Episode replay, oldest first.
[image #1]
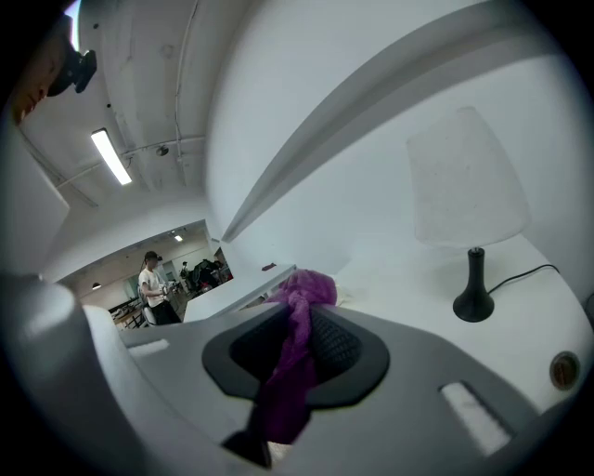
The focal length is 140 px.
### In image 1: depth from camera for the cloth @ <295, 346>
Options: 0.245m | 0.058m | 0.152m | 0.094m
0.094m

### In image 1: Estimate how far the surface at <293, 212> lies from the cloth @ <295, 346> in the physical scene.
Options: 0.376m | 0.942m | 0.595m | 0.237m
0.942m

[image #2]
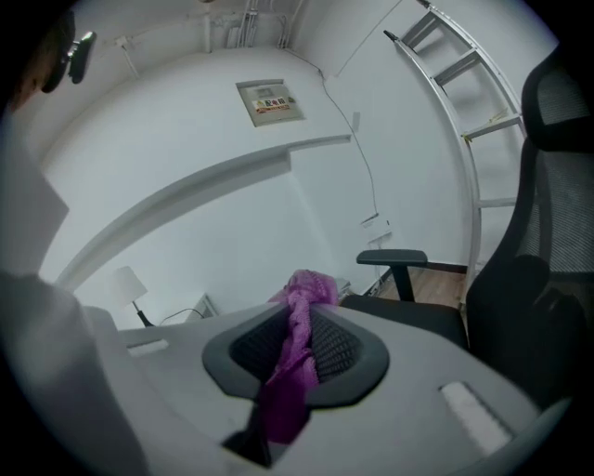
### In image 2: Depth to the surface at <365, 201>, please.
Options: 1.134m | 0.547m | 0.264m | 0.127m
1.134m

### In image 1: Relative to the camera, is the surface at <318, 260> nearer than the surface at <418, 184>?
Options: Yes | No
No

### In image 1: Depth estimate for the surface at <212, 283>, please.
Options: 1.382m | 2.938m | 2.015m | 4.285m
2.938m

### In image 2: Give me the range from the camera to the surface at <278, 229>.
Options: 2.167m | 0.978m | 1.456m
0.978m

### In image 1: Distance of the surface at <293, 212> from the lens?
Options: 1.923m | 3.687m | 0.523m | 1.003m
1.003m

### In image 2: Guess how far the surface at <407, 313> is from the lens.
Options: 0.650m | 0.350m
0.350m

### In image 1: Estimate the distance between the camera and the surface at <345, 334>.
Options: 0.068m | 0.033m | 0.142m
0.068m

